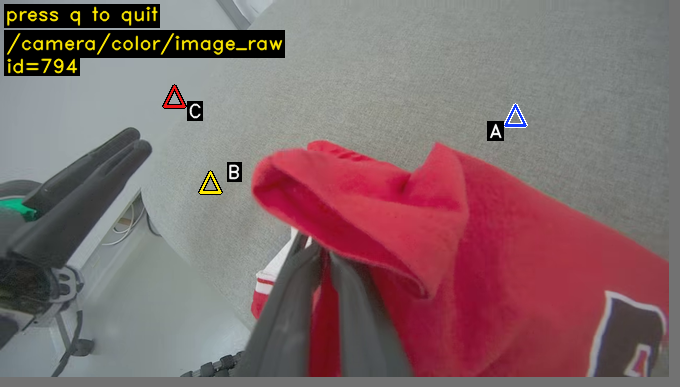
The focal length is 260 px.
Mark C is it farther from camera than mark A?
Yes.

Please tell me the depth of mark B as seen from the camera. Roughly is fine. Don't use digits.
Three hundred nine millimetres.

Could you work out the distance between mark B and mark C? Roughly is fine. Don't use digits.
Six hundred eighty-nine millimetres.

